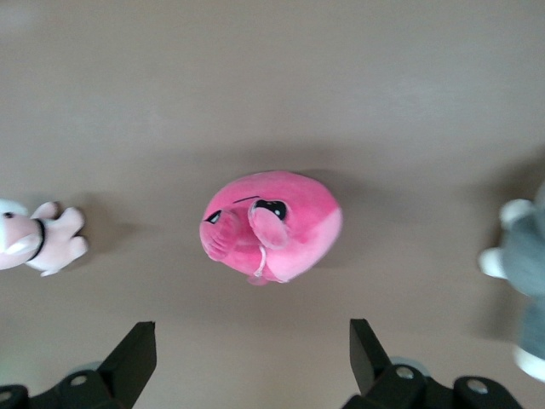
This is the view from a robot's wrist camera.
[request] If I want the fingers aimed exactly at the pink toy at 271,223, how do I shift them without going forward?
1: right 0.9 centimeters / down 2.2 centimeters
2: right 0.9 centimeters / up 2.2 centimeters
[reply] 2: right 0.9 centimeters / up 2.2 centimeters
[request] How far ahead, along the approach direction, is the pink toy at 271,223 from the gripper fingers?
1: 36.9 centimeters
2: 172.8 centimeters
3: 17.0 centimeters
4: 79.8 centimeters
[reply] 3: 17.0 centimeters
